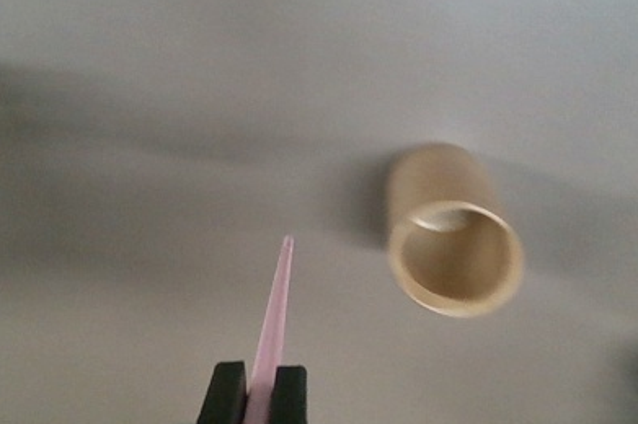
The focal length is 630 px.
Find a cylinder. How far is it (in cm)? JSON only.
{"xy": [456, 253], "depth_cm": 46.4}
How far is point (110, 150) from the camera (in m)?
0.538
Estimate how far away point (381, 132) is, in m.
0.505
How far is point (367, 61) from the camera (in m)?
0.487
